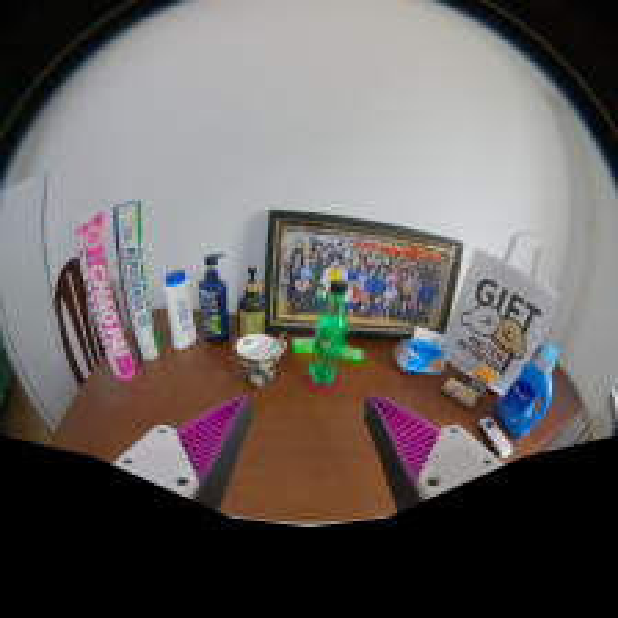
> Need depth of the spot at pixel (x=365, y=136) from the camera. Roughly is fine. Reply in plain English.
The spot at pixel (x=365, y=136) has a depth from the camera of 0.56 metres.
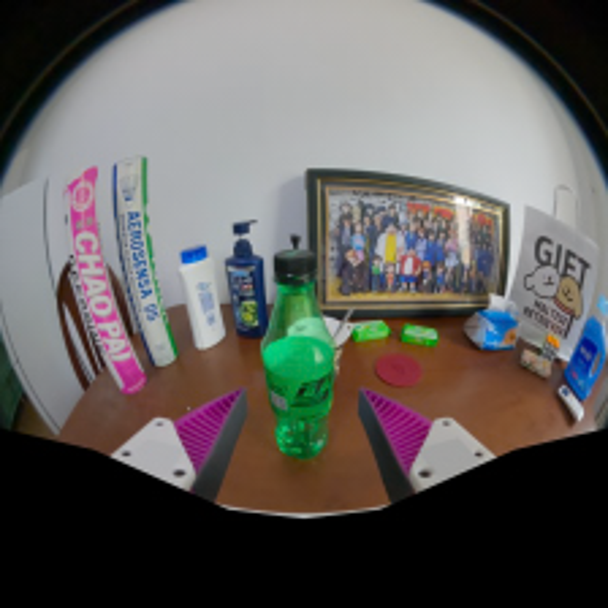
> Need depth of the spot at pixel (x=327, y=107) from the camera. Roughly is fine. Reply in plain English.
The spot at pixel (x=327, y=107) has a depth from the camera of 0.44 metres.
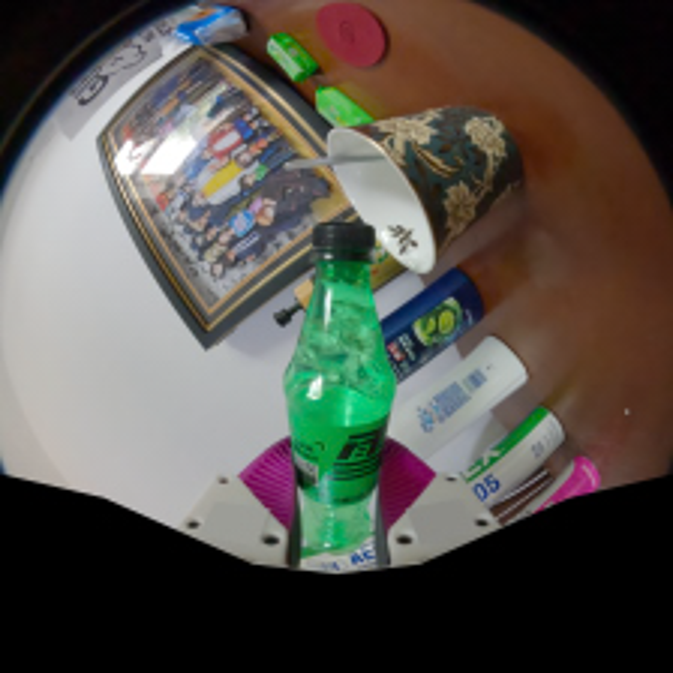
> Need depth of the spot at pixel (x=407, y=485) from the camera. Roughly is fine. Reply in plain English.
The spot at pixel (x=407, y=485) has a depth from the camera of 0.10 metres.
